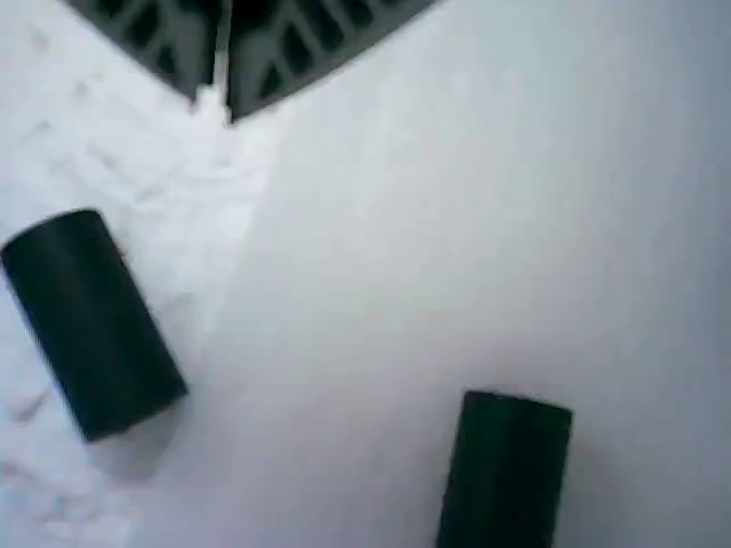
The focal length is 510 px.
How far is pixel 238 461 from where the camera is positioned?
0.686 ft

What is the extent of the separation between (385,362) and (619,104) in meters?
0.14

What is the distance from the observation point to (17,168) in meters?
0.19

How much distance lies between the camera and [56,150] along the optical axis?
0.641 feet

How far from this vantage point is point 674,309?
22.3 centimetres

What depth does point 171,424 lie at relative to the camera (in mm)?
205

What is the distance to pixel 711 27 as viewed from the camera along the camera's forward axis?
0.22m

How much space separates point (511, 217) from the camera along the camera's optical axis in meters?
0.21

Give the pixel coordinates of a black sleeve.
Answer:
(91, 324)

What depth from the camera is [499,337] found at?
217 millimetres

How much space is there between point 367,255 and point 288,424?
0.250 ft

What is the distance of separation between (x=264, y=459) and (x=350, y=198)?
4.40 inches

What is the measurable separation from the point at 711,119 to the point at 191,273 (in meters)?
0.23

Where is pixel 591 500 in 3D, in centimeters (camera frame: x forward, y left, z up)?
(22.5, -9.3, -9.8)

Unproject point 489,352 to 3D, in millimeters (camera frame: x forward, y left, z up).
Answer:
(217, -47, -33)
